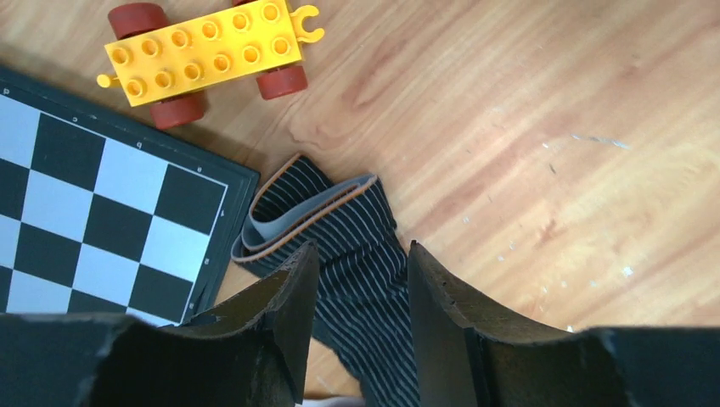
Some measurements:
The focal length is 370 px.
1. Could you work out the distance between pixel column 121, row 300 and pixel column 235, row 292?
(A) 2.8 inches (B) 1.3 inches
(A) 2.8 inches
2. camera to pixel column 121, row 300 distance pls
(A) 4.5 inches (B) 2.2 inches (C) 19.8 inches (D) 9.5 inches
(D) 9.5 inches
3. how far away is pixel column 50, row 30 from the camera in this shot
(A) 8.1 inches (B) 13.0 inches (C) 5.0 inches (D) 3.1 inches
(A) 8.1 inches
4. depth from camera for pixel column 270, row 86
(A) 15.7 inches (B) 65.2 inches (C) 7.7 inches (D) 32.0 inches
(C) 7.7 inches
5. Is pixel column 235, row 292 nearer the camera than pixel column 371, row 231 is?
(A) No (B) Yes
(A) No
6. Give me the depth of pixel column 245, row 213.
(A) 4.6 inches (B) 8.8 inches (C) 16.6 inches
(B) 8.8 inches
